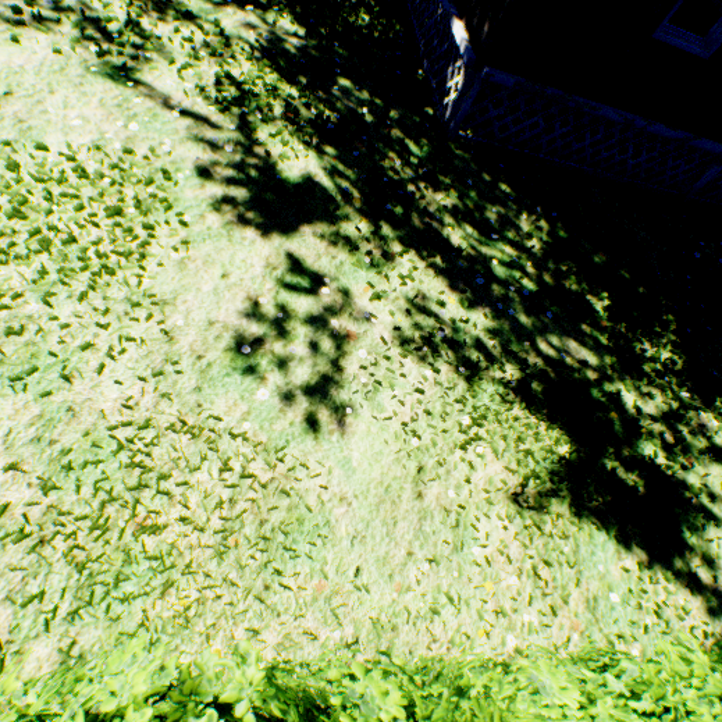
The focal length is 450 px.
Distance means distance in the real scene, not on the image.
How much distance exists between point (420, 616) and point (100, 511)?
2.48 meters

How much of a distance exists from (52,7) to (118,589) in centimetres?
685

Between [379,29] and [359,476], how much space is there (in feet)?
26.3

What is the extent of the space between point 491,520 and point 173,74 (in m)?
6.40

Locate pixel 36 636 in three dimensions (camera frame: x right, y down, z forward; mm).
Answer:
(-1967, 1674, 2584)

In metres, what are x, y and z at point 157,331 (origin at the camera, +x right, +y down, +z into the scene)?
(-1.77, -0.25, 3.88)

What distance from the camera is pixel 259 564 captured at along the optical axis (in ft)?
10.4

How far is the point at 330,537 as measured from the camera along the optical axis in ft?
11.2

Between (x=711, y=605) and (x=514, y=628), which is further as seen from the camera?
(x=711, y=605)

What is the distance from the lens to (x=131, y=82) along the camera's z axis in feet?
17.9

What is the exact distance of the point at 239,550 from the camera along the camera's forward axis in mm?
3180

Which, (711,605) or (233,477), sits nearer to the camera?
(233,477)

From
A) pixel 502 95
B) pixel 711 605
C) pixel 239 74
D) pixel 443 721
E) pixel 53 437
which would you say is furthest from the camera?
pixel 502 95

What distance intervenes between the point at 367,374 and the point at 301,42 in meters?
5.86

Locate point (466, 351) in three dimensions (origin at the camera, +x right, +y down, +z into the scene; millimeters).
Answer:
(1162, -96, 4922)

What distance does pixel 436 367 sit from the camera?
4567 millimetres

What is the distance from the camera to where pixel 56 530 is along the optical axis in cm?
289

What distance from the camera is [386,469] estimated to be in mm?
3883

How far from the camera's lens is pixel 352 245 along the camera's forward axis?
202 inches

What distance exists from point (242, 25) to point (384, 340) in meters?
5.64

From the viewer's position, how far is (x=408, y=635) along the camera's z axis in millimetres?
3234

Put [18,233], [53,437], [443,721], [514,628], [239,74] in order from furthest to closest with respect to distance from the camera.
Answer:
[239,74] > [18,233] > [514,628] > [53,437] > [443,721]

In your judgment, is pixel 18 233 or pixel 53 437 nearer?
pixel 53 437
